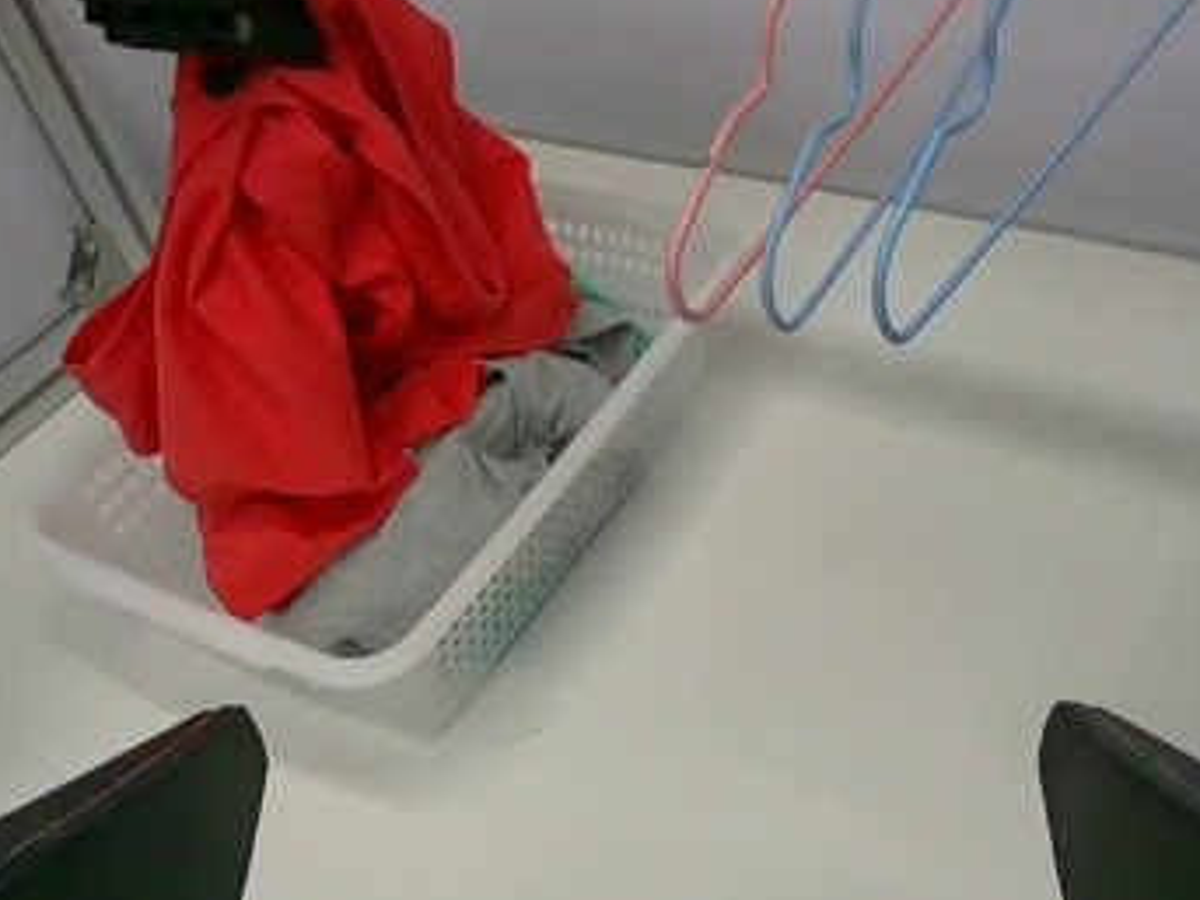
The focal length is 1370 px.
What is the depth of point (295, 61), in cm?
57.1
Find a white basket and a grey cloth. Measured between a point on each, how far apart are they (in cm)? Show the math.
White basket: pixel (106, 523), depth: about 72.5 cm
Grey cloth: pixel (540, 400), depth: about 68.0 cm
Offset across the image: about 24.3 cm
Depth offset = 72.5 - 68.0 = 4.5 cm
Distance = sqrt(offset across the image^2 + depth offset^2) = sqrt(24.3^2 + 4.5^2) = 24.7 cm
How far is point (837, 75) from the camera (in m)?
0.908
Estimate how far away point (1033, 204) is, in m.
0.896
